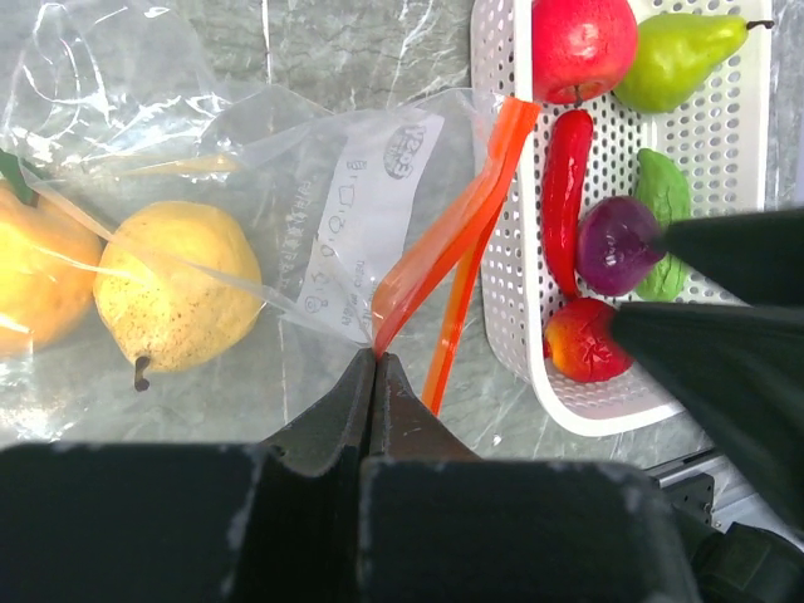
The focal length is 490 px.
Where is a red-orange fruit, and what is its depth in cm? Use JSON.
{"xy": [584, 339], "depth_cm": 36.1}
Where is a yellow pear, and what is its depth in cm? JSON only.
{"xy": [176, 295], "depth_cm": 22.7}
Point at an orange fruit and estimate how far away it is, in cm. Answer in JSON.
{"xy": [28, 283], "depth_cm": 21.2}
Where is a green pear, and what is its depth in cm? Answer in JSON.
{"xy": [679, 50], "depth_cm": 35.2}
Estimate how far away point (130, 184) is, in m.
0.27
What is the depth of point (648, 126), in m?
0.44
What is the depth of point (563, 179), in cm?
36.7
